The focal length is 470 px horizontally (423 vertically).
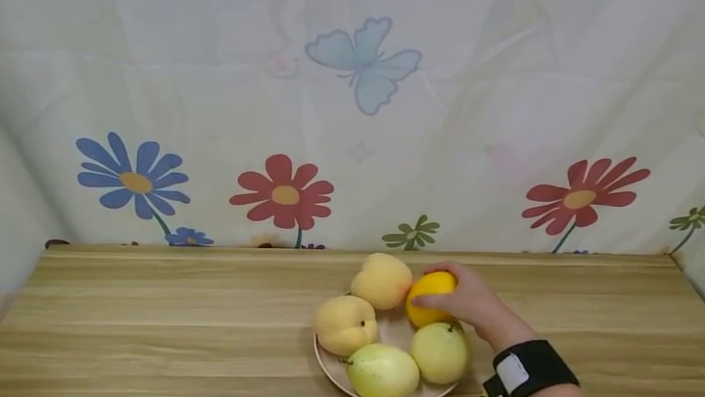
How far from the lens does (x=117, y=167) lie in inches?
25.11

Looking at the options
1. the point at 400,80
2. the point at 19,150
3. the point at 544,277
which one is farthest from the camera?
the point at 544,277

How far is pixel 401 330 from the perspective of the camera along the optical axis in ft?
2.10

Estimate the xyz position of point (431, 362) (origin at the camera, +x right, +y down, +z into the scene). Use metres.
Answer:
(0.090, 0.210, 0.533)

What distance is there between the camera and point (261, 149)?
63.0 centimetres

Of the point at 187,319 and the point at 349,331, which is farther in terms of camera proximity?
the point at 187,319

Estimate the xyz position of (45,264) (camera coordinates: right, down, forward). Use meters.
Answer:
(-0.475, 0.112, 0.709)

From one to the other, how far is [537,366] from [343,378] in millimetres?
226

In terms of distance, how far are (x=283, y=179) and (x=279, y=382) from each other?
0.985 ft

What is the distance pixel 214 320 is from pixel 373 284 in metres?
0.23

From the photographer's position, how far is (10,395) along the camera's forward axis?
53.7 cm

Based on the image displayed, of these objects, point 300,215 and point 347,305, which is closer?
point 347,305

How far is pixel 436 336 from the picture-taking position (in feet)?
1.74

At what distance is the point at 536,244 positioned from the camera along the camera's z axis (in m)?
0.76

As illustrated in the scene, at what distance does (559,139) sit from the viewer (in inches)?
23.98

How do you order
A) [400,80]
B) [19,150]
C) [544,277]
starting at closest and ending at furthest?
[400,80] → [19,150] → [544,277]

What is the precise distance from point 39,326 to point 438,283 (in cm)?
53.5

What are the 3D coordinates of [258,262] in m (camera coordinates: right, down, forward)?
(-0.149, 0.113, 0.740)

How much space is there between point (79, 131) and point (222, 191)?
197mm

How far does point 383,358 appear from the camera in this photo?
1.714 feet

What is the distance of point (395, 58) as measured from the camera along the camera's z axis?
20.93 inches

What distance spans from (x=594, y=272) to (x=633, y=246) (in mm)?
89

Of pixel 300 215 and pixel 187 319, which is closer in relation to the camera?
pixel 187 319
